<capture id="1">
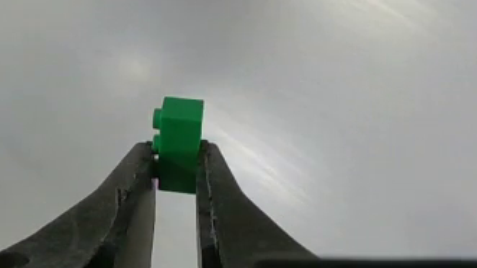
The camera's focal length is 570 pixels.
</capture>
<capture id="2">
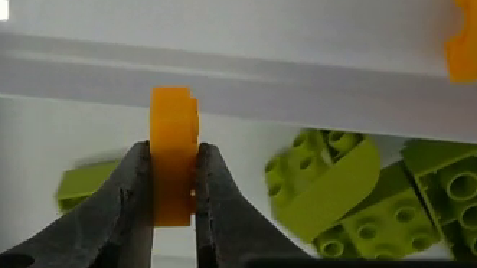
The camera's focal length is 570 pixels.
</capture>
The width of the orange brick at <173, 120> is 0.011 meters.
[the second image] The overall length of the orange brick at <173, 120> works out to 0.033 meters.
